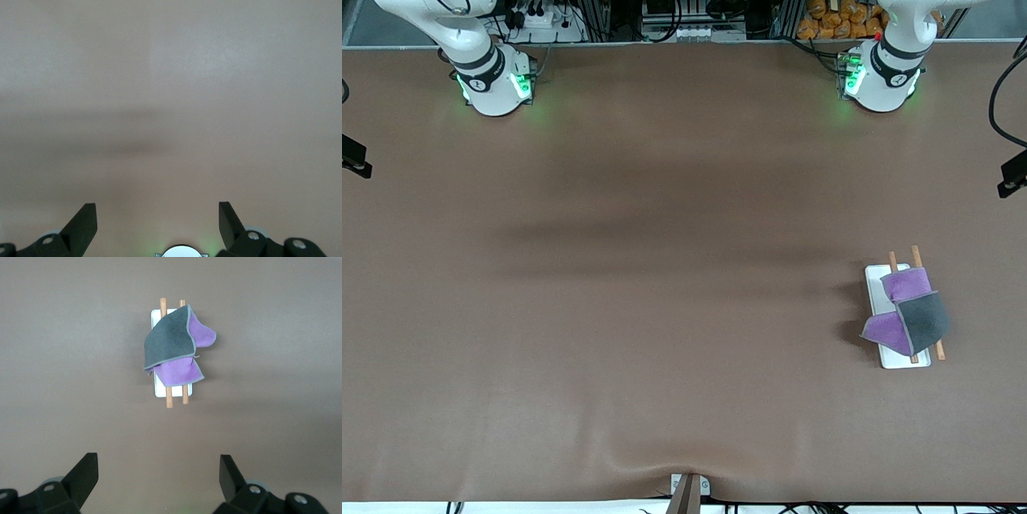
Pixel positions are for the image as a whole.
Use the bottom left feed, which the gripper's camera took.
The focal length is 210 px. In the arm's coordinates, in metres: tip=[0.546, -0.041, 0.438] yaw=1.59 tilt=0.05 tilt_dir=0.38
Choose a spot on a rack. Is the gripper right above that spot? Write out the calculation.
Rack: at (157, 389)
Where the gripper would land: (166, 396)
Error right in the picture ≈ -0.025 m
Error up in the picture ≈ 0.003 m
Picture right, in the arm's axes = (cos(yaw), sin(yaw)) = (cos(1.59), sin(1.59)) = (-0.019, 1.000)
Picture up, in the arm's axes = (-sin(yaw), cos(yaw)) = (-1.000, -0.019)
Move = error right × picture right + error up × picture up = -0.025 × (-0.019, 1.000) + 0.003 × (-1.000, -0.019) = (-0.003, -0.025) m
New position = tip + move = (0.546, -0.041) + (-0.003, -0.025) = (0.543, -0.066) m
Distance to move = √((-0.003)² + (-0.025)²) = 0.025 m
Lined up (within 0.02 m)? 0.025 ≥ 0.02, so no
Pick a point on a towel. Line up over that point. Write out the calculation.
Towel: at (174, 345)
Where the gripper would land: (166, 396)
Error right in the picture ≈ 0.021 m
Error up in the picture ≈ 0.115 m
Picture right, in the arm's axes = (cos(yaw), sin(yaw)) = (cos(1.59), sin(1.59)) = (-0.019, 1.000)
Picture up, in the arm's axes = (-sin(yaw), cos(yaw)) = (-1.000, -0.019)
Move = error right × picture right + error up × picture up = 0.021 × (-0.019, 1.000) + 0.115 × (-1.000, -0.019) = (-0.115, 0.019) m
New position = tip + move = (0.546, -0.041) + (-0.115, 0.019) = (0.431, -0.022) m
Distance to move = √((-0.115)² + 0.019²) = 0.117 m
Lined up already (within 0.02 m)? 0.117 ≥ 0.02, so no
